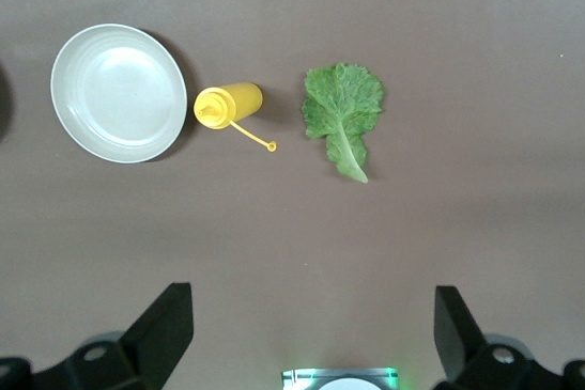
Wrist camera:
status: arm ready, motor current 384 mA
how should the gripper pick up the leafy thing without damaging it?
gently, with a light grip

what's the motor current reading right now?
384 mA

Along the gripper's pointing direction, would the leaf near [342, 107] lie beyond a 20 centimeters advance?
yep

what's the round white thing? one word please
plate

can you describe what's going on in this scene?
a white plate, a small yellow squeeze bottle and a green lettuce leaf are laid out on a plain grey-brown surface. two dark gripper fingers reach in from the bottom corners, and part of a shiny object with a greenish glow shows at the bottom edge.

